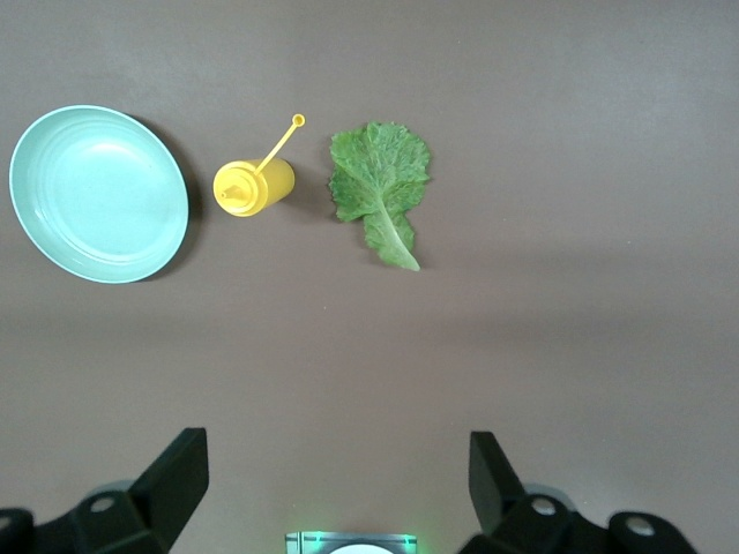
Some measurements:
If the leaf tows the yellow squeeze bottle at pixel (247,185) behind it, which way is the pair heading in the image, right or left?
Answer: Right
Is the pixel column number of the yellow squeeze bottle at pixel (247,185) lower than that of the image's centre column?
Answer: Yes
